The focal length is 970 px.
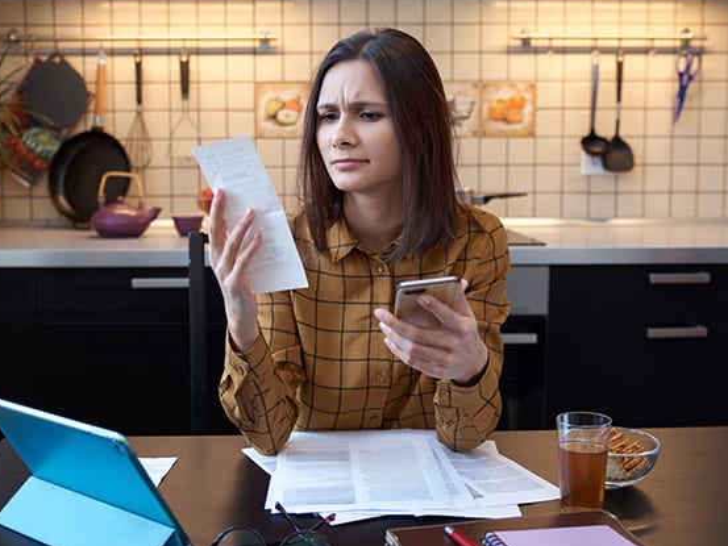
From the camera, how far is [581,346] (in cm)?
254

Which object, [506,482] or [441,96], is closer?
[506,482]

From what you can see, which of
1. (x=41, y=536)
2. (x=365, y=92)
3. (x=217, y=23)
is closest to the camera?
(x=41, y=536)

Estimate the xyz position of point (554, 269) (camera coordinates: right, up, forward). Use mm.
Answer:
(492, 10, 2506)

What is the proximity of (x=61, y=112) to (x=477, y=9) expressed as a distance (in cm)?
132

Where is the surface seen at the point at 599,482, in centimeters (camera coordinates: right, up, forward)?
(25, -22, 103)

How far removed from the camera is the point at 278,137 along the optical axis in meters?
3.04

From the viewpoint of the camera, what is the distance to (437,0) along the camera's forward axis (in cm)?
299

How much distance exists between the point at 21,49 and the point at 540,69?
5.27 ft

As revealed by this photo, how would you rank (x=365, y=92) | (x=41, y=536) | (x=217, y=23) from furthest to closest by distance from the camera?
(x=217, y=23)
(x=365, y=92)
(x=41, y=536)

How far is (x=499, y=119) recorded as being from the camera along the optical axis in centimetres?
303

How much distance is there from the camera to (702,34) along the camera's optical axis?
3031 mm

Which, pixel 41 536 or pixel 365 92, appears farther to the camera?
pixel 365 92

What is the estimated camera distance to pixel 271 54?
3.01 m

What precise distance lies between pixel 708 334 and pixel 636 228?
1.85 feet

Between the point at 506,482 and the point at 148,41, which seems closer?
the point at 506,482

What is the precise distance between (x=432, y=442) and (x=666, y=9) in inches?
86.6

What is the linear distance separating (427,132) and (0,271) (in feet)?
4.91

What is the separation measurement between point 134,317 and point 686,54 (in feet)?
6.08

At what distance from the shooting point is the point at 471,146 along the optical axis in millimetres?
3041

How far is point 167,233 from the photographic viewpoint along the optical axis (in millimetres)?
2923

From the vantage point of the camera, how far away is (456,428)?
123cm

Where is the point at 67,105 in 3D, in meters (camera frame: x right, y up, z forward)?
(-0.91, 0.52, 3.00)
